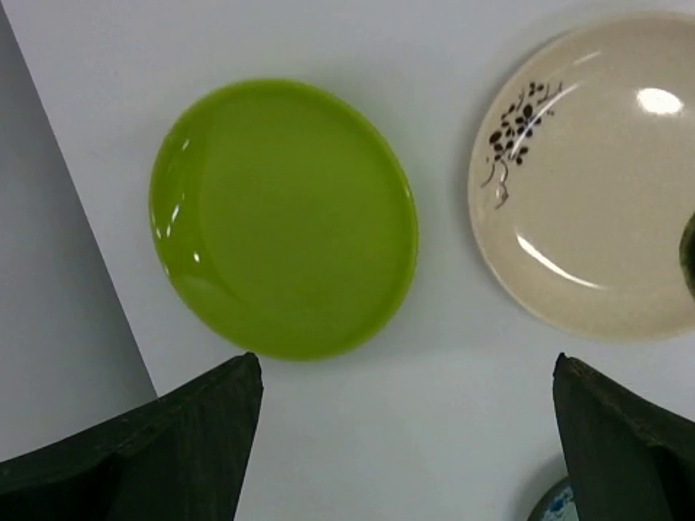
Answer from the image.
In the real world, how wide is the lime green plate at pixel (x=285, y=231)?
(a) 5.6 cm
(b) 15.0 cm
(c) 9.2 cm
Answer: (b) 15.0 cm
